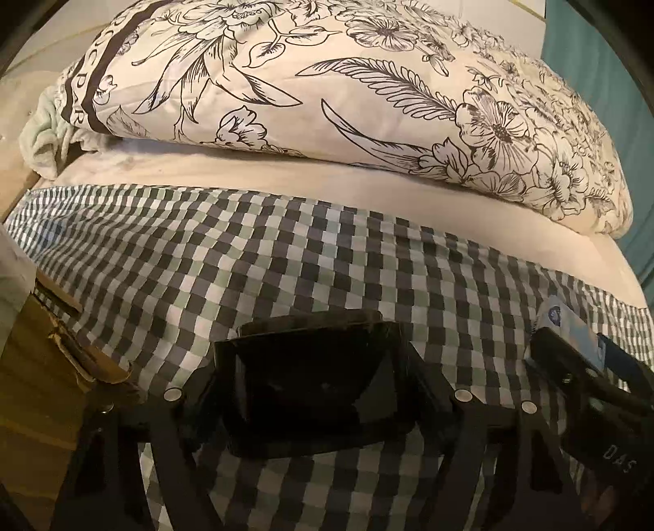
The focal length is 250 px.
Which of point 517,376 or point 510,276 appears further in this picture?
point 510,276

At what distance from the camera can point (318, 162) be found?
21.5 centimetres

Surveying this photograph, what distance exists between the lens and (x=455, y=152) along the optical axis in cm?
17.1

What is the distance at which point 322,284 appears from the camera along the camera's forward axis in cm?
13.7

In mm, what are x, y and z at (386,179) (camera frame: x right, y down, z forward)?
(62, -89, 204)

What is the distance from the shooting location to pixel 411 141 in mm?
175

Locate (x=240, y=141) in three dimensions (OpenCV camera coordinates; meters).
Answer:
(-0.069, -0.125, 0.196)

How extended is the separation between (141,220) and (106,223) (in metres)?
0.05

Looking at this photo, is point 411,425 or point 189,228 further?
point 189,228

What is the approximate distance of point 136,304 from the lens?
12.0 centimetres

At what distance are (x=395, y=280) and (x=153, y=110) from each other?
27.1 centimetres

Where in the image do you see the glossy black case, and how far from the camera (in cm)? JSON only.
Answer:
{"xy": [315, 380], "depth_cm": 8.1}

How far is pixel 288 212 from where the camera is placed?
166mm

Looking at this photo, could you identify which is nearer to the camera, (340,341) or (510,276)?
(340,341)

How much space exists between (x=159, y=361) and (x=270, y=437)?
6.9 centimetres

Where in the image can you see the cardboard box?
(45, 368)

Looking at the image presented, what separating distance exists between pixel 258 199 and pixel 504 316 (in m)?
0.18

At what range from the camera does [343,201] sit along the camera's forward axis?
0.18 meters

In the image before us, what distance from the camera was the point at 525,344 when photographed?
0.372 ft
